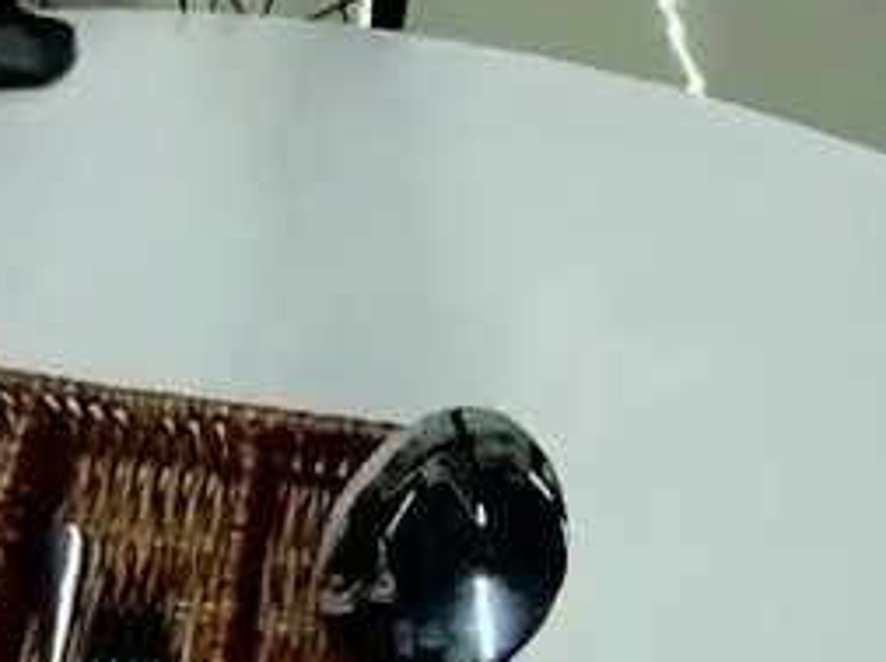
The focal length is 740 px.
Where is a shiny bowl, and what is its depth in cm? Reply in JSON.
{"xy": [443, 555], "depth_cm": 12.5}
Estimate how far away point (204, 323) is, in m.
0.319
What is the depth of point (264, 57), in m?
0.430
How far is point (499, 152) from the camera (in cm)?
41.1
